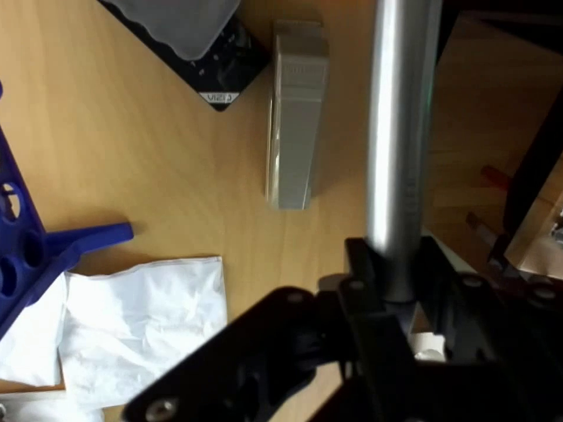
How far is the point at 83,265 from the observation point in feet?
1.267

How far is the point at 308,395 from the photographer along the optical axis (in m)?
0.476

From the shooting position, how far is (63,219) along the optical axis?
367 millimetres

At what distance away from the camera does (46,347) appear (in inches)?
16.19

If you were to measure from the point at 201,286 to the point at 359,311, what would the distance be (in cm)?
31.0

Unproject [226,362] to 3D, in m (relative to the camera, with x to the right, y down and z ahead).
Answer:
(-0.012, 0.033, 0.095)

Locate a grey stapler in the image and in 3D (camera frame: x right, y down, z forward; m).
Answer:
(298, 123), at (0.012, -0.058, 0.289)

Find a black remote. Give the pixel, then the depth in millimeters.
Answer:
(229, 67), 289 millimeters

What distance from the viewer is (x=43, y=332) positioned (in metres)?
0.403

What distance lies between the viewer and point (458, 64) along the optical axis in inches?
41.71

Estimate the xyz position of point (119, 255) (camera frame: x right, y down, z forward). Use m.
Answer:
(-0.140, 0.039, 0.385)

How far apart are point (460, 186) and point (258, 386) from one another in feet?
4.106

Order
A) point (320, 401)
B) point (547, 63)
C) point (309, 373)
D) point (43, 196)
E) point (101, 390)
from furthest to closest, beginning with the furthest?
1. point (547, 63)
2. point (320, 401)
3. point (101, 390)
4. point (43, 196)
5. point (309, 373)

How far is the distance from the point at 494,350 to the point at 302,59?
0.219m

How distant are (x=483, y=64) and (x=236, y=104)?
0.958 meters

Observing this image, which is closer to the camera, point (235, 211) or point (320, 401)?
point (235, 211)

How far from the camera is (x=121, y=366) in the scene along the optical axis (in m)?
0.435

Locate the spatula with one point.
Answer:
[403, 129]

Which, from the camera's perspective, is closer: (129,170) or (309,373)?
(309,373)

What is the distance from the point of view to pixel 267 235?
38.3 cm
